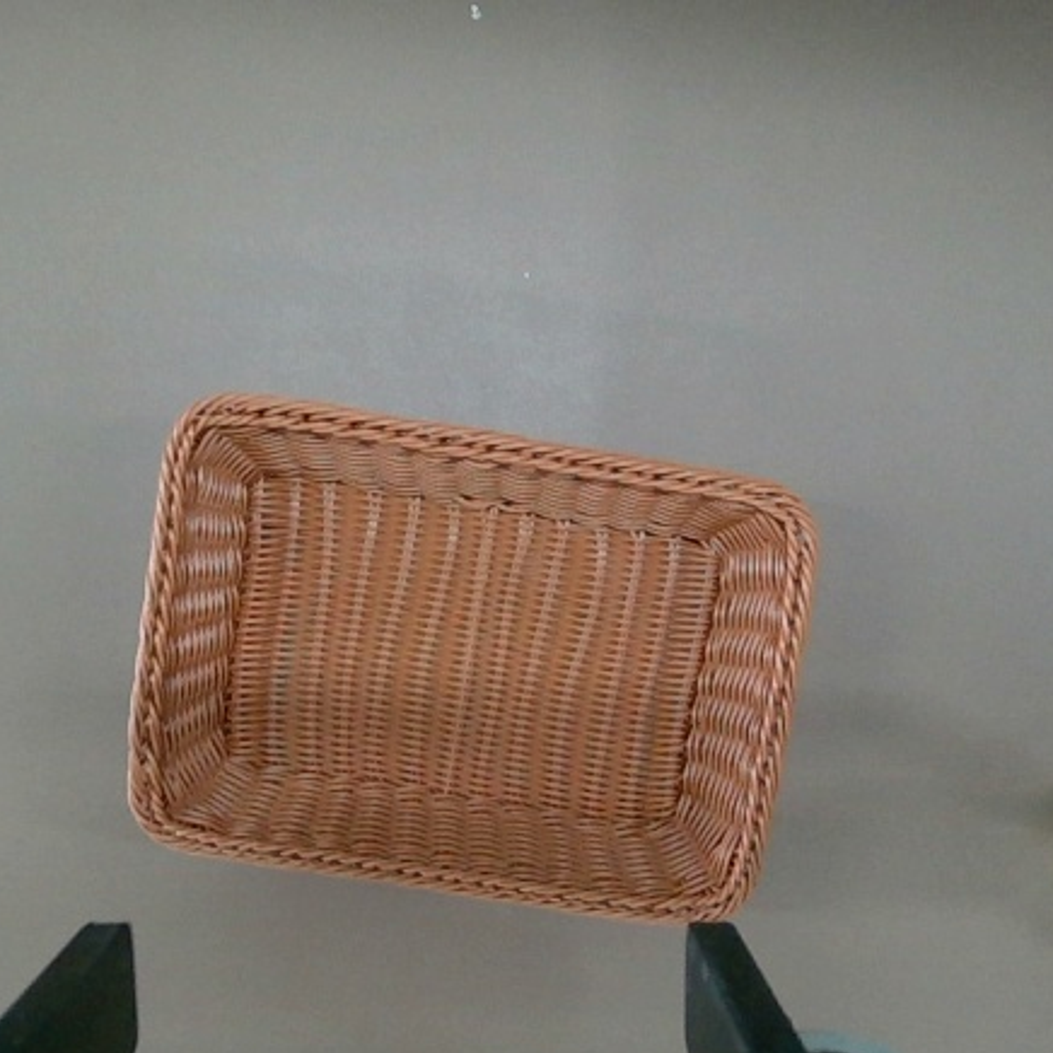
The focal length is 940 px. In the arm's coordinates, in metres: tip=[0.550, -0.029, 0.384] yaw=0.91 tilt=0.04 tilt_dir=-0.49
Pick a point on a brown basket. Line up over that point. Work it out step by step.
Brown basket: pixel (450, 658)
Spot straight below the gripper: (450, 610)
Gap right in the picture ≈ 0.000 m
Gap up in the picture ≈ -0.029 m
Picture right, in the arm's axes = (cos(yaw), sin(yaw)) = (cos(0.91), sin(0.91)) = (0.614, 0.790)
Picture up, in the arm's axes = (-sin(yaw), cos(yaw)) = (-0.790, 0.614)
Move = gap right × picture right + gap up × picture up = 0.000 × (0.614, 0.790) + (-0.029) × (-0.790, 0.614) = (0.023, -0.018) m
New position = tip + move = (0.550, -0.029) + (0.023, -0.018) = (0.573, -0.047) m
Distance to move = √(0.023² + (-0.018)²) = 0.029 m
Lined up already (within 0.02 m)? 0.029 ≥ 0.02, so no
